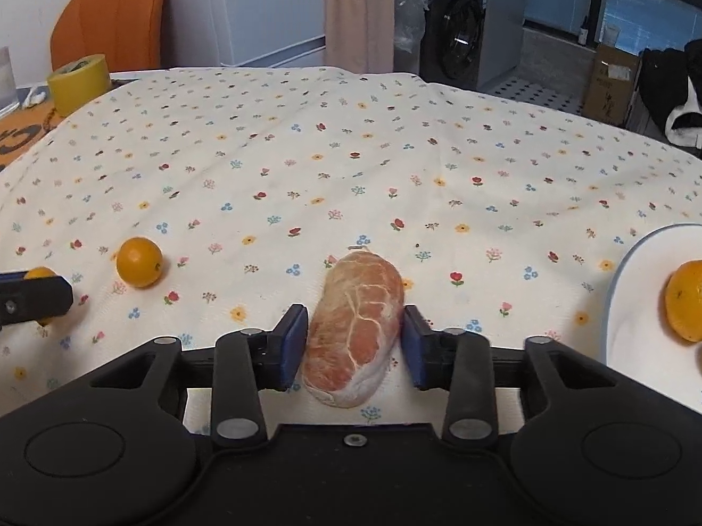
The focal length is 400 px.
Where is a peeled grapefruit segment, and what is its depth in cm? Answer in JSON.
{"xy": [355, 326], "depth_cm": 13.1}
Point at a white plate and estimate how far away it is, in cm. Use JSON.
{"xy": [632, 289], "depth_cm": 14.1}
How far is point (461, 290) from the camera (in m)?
0.186
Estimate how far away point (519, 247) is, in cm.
19.8
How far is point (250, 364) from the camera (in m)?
0.082
